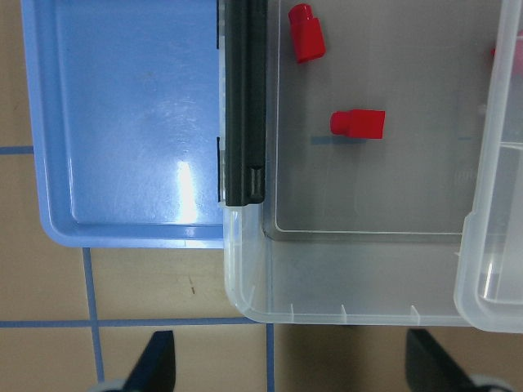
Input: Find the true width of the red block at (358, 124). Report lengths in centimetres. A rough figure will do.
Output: 3 cm.
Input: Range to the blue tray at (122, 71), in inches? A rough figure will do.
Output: 18 in.
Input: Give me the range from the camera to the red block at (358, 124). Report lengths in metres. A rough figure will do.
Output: 0.43 m.
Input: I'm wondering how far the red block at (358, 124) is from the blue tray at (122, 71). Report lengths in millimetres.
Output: 287 mm.
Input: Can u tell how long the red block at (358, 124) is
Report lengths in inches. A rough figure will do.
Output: 2 in.
